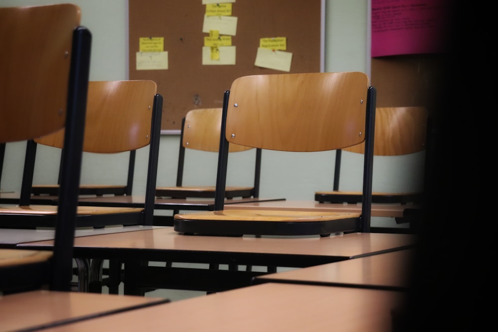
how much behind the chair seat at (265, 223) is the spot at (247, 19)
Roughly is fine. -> 9 feet.
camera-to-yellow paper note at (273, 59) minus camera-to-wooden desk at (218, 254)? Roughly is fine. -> 10 feet.
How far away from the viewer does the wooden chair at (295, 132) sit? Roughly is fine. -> 9 feet.
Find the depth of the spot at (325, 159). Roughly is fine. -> 16 feet.
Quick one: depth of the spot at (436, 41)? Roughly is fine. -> 3 feet.
